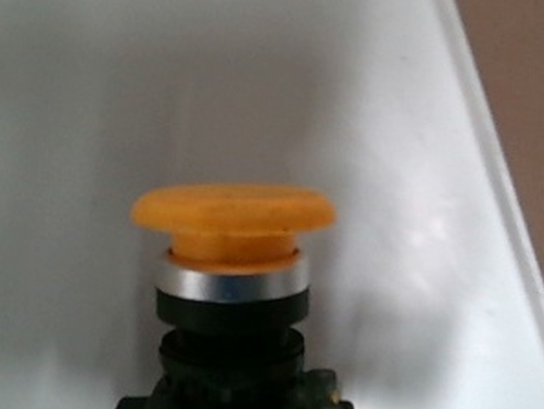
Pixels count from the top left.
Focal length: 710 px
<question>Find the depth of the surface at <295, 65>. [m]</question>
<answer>0.165 m.</answer>
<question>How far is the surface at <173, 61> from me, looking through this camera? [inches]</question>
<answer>6.5 in.</answer>
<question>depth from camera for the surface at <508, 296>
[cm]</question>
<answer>16.7 cm.</answer>
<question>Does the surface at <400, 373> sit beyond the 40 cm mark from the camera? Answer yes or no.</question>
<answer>No.</answer>
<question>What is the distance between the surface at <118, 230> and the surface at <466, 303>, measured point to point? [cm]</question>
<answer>8.4 cm.</answer>
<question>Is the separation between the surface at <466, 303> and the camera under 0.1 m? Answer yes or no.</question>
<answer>No.</answer>
